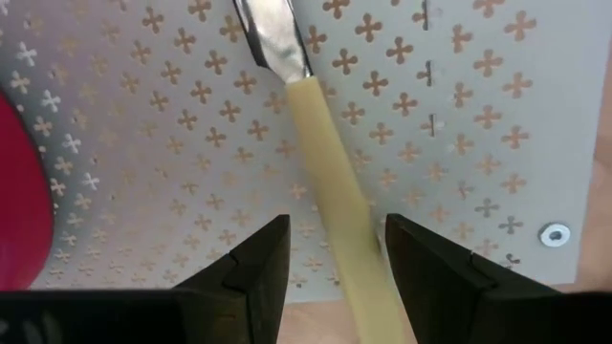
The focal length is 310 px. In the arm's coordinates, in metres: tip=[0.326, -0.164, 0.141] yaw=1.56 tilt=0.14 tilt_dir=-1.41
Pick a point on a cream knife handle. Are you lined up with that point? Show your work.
Cream knife handle: pixel (373, 297)
Going straight down, the gripper lands at: (337, 225)
Error right in the image ≈ 0.015 m
Error up in the image ≈ -0.028 m
Image right, in the arm's axes = (cos(yaw), sin(yaw)) = (cos(1.56), sin(1.56)) = (0.011, 1.000)
Image up, in the arm's axes = (-sin(yaw), cos(yaw)) = (-1.000, 0.011)
Move = error right · image right + error up · image up = 0.015 · (0.011, 1.000) + (-0.028) · (-1.000, 0.011) = (0.028, 0.015) m
Target = tip + move = (0.326, -0.164) + (0.028, 0.015) = (0.354, -0.149) m
Length of the move = √(0.028² + 0.015²) = 0.032 m
Lined up (within 0.02 m)? 0.032 ≥ 0.02, so no
